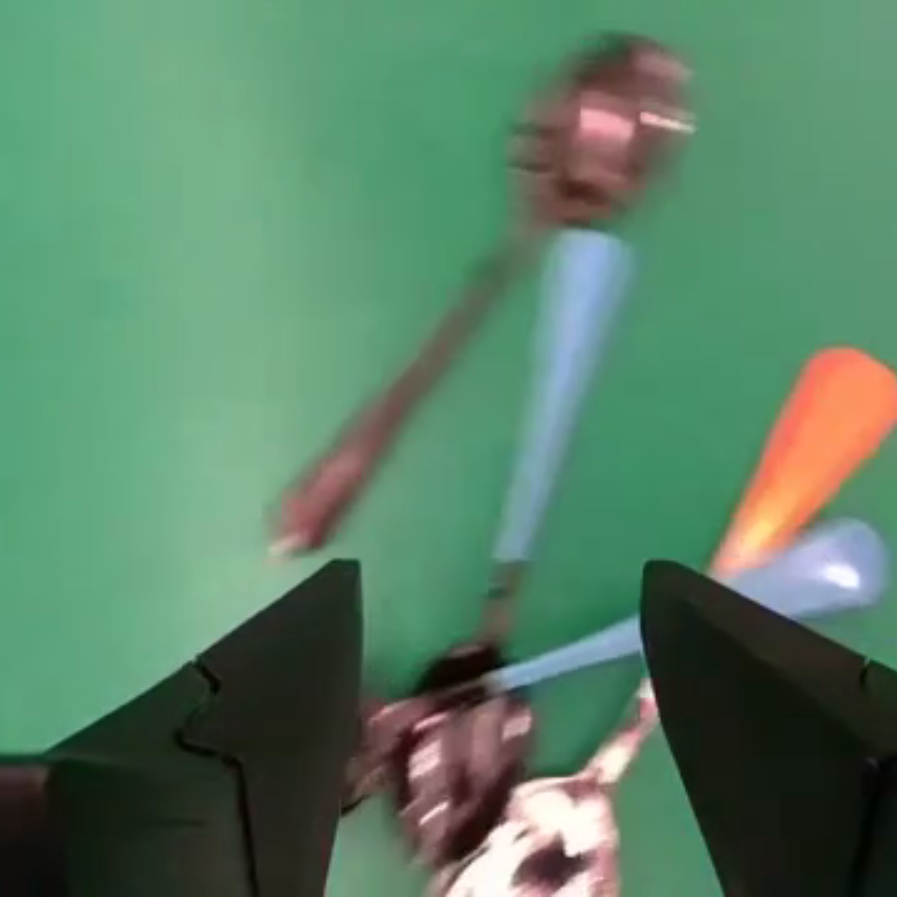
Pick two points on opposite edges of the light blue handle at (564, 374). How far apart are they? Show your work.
Actual size ≈ 9.6 cm
Edge pixels: (524, 559), (596, 233)
Size in the image = √((596 - 524)² + (559 - 233)²) = 334 px
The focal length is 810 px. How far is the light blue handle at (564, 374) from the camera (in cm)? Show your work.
Depth = focal length × actual size / size in the image = 810 × 9.6 / 334 = 23.3 cm
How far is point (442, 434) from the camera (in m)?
0.226
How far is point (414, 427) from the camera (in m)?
0.227
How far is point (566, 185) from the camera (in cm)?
23.6
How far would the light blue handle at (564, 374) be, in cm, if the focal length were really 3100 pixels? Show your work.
Depth = focal length × actual size / size in the image = 3100 × 9.6 / 334 = 89.1 cm
